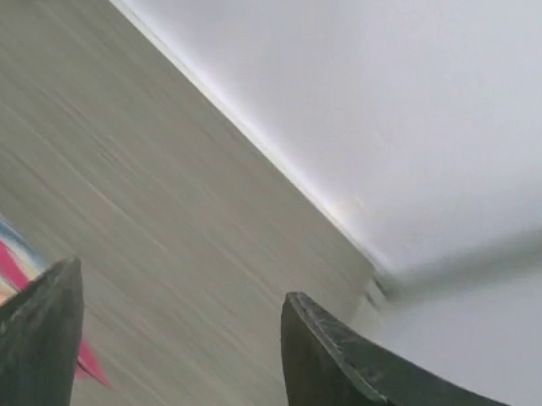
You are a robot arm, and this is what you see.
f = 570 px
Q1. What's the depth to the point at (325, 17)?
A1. 606 mm.

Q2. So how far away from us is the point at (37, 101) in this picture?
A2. 557 mm.

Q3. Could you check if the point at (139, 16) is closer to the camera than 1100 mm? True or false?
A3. True.

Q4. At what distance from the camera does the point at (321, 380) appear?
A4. 107 mm.

